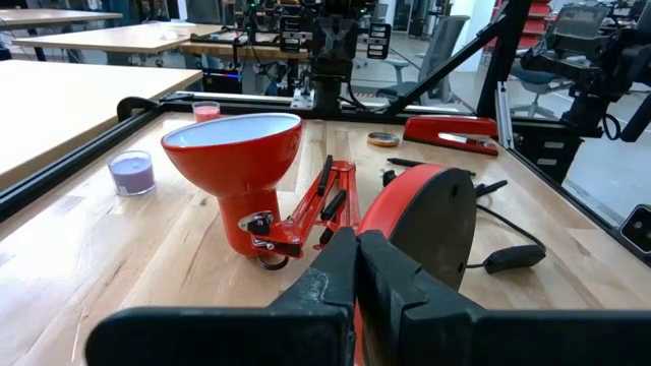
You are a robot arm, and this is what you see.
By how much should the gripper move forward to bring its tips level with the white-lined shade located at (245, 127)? 19.2 centimeters
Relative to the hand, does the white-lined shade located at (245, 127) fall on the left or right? Left
